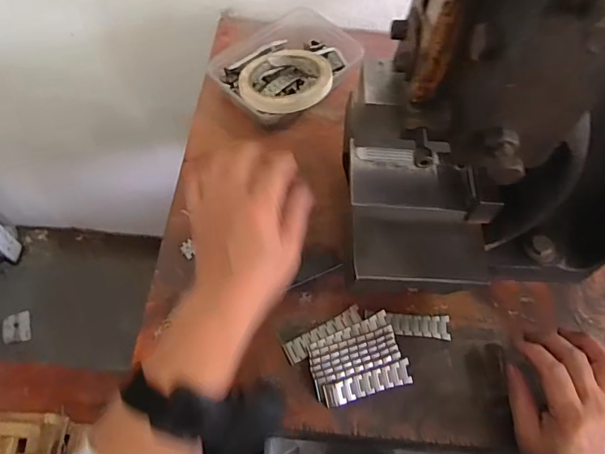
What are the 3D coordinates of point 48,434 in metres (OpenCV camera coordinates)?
(-0.221, 0.181, 0.409)

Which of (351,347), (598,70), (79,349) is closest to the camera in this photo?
(598,70)

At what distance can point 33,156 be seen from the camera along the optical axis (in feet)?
3.50

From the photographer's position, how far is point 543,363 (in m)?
0.36

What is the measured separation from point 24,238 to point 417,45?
124.3 cm

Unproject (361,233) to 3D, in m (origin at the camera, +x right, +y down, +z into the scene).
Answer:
(0.049, 0.006, 0.382)

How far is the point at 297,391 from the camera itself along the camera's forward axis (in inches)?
16.07

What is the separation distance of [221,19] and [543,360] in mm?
552

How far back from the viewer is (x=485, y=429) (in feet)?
1.29

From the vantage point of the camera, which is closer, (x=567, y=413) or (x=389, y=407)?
(x=567, y=413)

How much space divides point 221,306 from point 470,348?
245mm

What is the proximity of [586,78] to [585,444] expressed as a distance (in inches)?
10.65

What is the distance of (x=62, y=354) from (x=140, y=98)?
0.76 metres

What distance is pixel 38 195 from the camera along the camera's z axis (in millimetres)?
1129

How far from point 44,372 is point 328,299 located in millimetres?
419

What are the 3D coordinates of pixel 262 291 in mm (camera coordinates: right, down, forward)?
(-27, 45, 322)

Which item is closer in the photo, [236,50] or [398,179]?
[398,179]

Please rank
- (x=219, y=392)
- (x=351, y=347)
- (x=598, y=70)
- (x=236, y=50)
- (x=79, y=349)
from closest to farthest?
(x=598, y=70)
(x=219, y=392)
(x=351, y=347)
(x=236, y=50)
(x=79, y=349)

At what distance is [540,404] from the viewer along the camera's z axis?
0.37 metres

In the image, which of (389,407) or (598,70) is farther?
(389,407)

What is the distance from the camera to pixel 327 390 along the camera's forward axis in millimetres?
398

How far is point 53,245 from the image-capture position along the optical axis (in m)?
1.20

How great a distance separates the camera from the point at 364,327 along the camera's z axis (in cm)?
42.6
